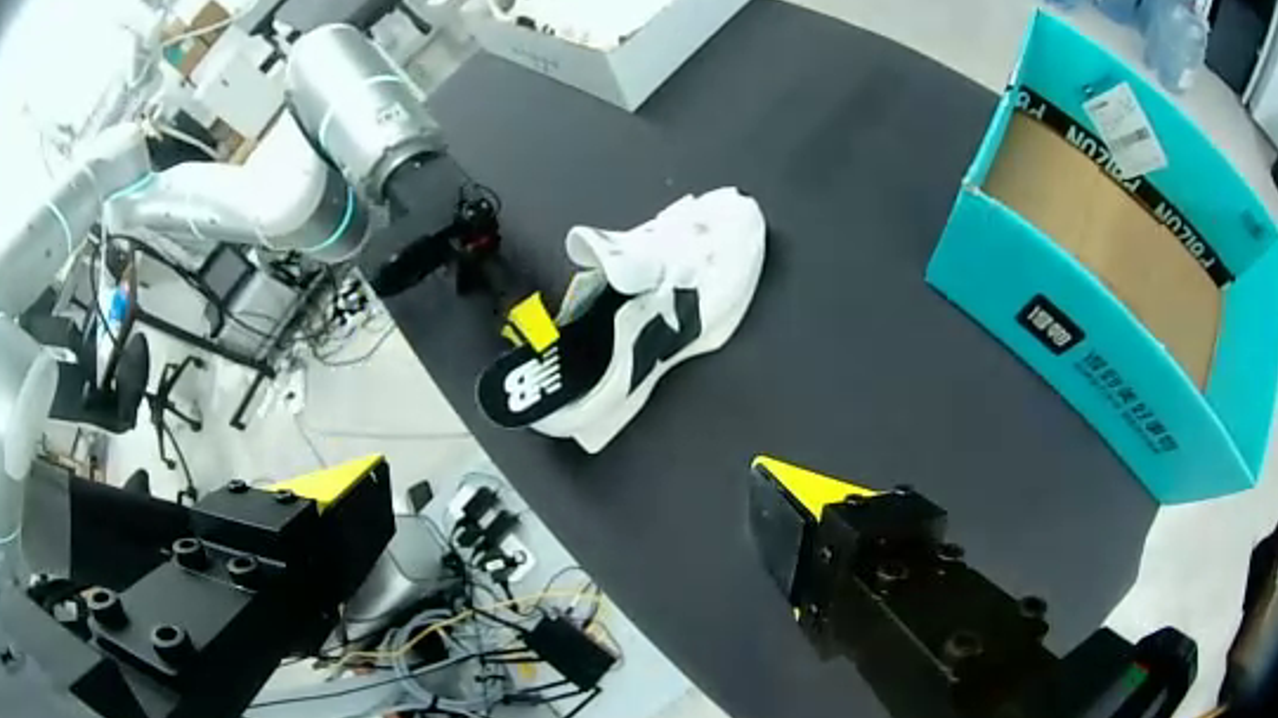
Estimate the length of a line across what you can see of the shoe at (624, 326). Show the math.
Physical size ≈ 25.6 cm
Edges: (559, 436), (704, 195)
Apparent size = √((704 - 559)² + (436 - 195)²) = 281 px
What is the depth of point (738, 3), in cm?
61.1
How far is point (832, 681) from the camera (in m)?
0.282
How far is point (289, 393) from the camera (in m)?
1.810
